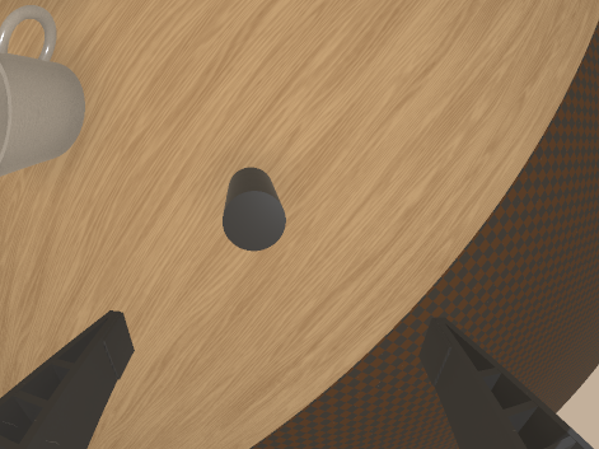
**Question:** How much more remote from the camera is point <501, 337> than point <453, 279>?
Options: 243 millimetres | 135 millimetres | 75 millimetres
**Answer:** 243 millimetres

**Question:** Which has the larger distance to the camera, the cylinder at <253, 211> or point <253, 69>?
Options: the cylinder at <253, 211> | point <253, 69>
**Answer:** point <253, 69>

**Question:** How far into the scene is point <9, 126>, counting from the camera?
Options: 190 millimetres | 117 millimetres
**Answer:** 117 millimetres

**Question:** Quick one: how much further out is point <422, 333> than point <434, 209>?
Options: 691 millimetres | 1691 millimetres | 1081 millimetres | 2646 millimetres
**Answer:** 1081 millimetres

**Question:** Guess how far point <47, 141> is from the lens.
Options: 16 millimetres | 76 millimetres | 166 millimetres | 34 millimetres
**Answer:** 166 millimetres

